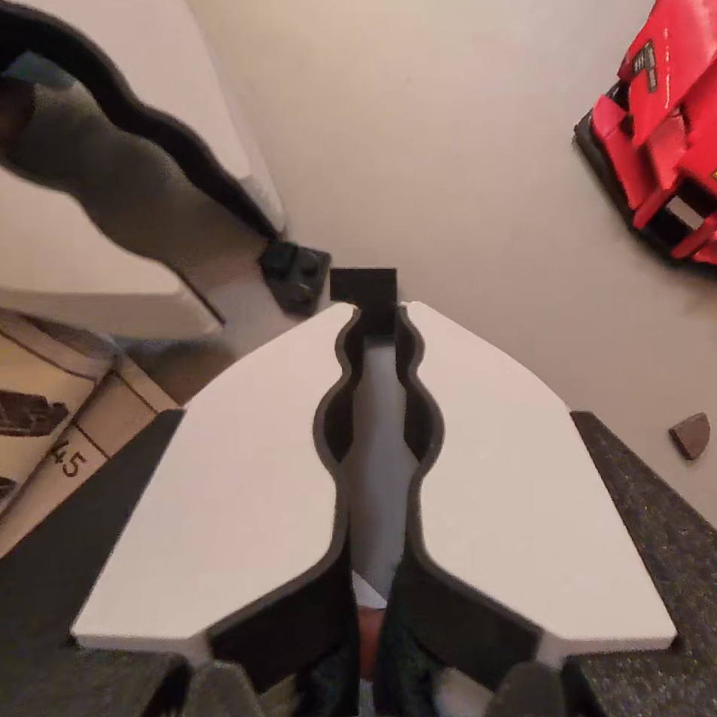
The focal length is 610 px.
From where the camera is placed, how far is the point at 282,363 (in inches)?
4.21

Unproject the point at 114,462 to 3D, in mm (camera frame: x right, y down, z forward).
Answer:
(-34, 14, 87)

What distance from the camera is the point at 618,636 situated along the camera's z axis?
0.06 metres

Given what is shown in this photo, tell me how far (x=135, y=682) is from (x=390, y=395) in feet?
0.30

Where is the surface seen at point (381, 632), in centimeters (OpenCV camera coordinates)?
(0.6, 6.3, 14.0)

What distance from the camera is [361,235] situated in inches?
5.97

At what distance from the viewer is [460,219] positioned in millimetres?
147

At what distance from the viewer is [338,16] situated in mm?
158

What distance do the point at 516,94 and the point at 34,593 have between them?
0.14 meters

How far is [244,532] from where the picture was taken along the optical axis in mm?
76

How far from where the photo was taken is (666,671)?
6.0 cm

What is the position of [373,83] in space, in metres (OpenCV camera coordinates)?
(0.004, -0.071, 0.155)

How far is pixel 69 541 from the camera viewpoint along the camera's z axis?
7.5 centimetres

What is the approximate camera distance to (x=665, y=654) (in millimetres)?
62
